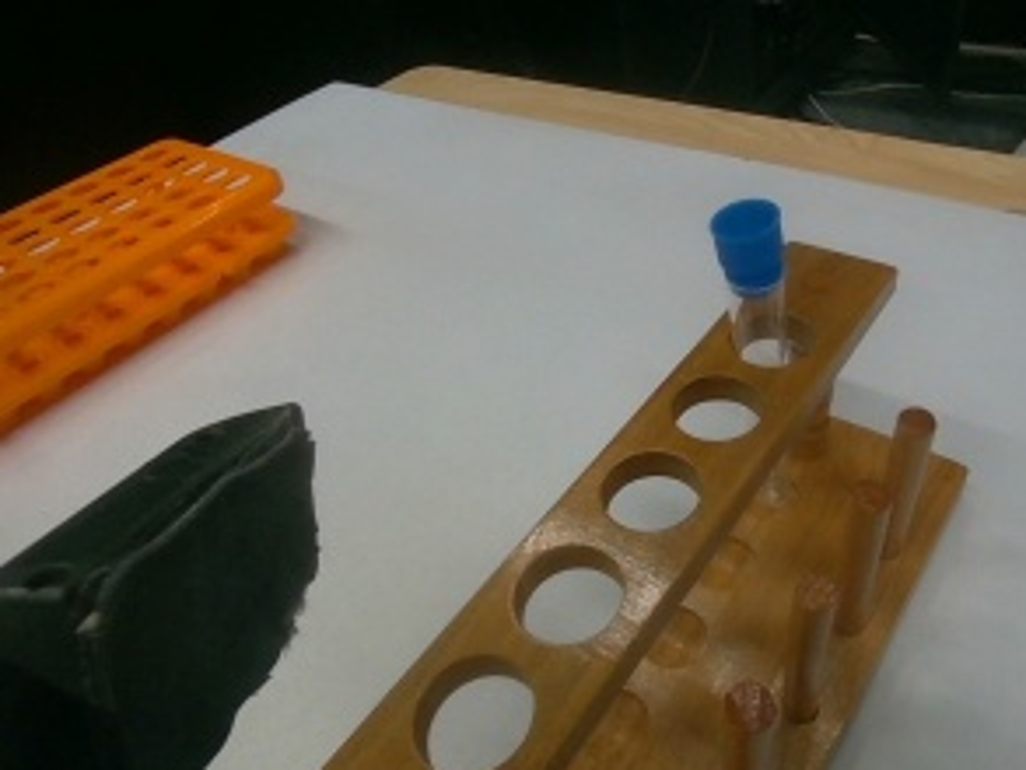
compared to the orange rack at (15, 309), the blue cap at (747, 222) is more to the right in this shot.
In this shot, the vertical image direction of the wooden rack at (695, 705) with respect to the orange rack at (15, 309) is down.
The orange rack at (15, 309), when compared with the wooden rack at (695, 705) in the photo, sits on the left.
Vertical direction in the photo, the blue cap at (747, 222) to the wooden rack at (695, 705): down.
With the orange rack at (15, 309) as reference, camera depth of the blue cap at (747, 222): closer.
